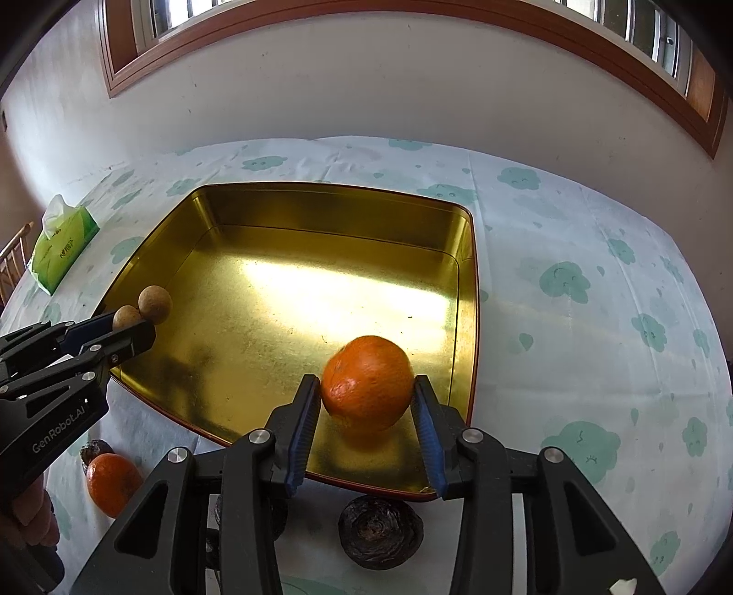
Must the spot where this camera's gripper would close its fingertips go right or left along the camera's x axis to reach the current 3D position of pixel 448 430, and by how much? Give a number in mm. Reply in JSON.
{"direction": "right", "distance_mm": 24}

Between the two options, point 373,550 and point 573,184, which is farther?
point 573,184

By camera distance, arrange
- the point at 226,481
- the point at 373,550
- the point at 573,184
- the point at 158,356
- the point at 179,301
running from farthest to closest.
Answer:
the point at 573,184 → the point at 179,301 → the point at 158,356 → the point at 373,550 → the point at 226,481

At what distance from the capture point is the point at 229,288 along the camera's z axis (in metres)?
0.20

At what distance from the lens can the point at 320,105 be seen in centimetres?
41.7

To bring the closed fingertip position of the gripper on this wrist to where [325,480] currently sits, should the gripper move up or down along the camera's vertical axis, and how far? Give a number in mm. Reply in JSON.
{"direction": "down", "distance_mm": 28}

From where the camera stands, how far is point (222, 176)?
313 mm

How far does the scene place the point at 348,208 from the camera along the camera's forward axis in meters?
0.20

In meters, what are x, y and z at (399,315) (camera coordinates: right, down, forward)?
(0.022, 0.003, 0.185)

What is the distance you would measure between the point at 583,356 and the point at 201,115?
78.0 cm

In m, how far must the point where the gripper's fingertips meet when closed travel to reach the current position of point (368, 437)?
0.03

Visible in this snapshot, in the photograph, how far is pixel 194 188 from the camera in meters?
0.30

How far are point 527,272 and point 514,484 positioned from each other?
0.636ft

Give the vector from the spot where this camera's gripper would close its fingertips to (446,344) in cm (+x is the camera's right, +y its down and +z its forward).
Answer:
(5.0, -1.5, 4.3)

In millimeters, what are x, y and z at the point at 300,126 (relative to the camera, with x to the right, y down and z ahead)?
(-128, -363, 456)

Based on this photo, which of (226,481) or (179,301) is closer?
(226,481)

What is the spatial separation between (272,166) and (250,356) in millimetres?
267

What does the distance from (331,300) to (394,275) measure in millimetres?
49

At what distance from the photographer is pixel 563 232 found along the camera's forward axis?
0.24m

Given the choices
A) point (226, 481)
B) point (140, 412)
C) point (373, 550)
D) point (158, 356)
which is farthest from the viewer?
point (158, 356)

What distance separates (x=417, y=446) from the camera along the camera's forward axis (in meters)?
0.14

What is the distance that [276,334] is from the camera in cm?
17.8

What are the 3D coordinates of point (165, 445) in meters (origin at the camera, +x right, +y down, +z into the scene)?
(-0.127, 0.085, 0.130)

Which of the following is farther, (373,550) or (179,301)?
(179,301)

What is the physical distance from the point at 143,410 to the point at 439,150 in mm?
425

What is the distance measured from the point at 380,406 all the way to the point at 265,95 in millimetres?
592

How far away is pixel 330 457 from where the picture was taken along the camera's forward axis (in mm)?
134
